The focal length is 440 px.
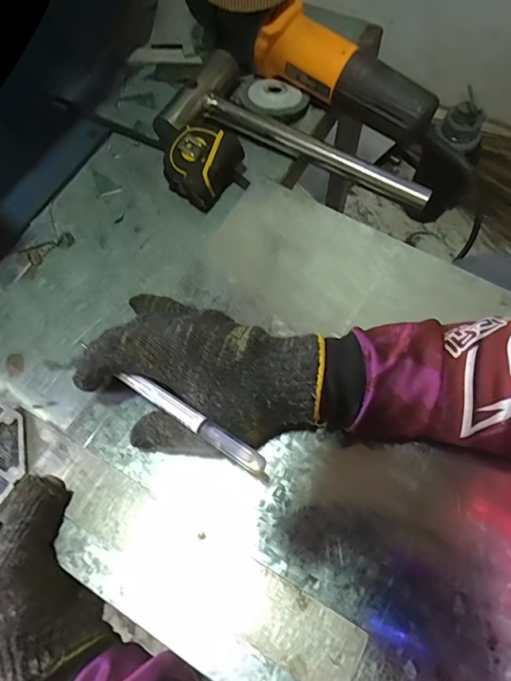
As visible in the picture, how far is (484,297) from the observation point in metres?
0.383

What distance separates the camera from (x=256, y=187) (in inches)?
16.84

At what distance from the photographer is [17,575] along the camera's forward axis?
0.269 m

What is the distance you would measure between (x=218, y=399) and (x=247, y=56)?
43.0 centimetres

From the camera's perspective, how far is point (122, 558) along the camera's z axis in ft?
0.968

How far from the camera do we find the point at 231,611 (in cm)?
28.6

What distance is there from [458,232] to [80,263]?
91.8 cm

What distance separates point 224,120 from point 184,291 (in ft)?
0.744

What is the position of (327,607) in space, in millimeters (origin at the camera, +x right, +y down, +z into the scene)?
(46, 173, 287)

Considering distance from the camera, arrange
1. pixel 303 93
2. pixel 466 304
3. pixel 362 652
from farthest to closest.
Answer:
1. pixel 303 93
2. pixel 466 304
3. pixel 362 652

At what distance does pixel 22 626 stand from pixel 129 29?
24.14 inches

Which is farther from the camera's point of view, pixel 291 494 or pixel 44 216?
pixel 44 216

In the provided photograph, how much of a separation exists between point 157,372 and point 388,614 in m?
0.216

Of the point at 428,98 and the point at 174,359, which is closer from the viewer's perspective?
the point at 174,359

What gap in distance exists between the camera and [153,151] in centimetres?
49.3

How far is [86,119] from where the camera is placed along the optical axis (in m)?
0.504

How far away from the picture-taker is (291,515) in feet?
1.021

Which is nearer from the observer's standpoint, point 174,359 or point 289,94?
point 174,359

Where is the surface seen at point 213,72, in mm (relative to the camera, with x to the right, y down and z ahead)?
(-45, -292, 484)

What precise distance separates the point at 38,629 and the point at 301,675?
0.533ft

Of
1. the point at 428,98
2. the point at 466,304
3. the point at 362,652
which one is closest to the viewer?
the point at 362,652

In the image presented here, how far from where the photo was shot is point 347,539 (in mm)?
307

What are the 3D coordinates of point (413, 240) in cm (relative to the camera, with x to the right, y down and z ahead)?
(38.1, -24.2, 106.9)
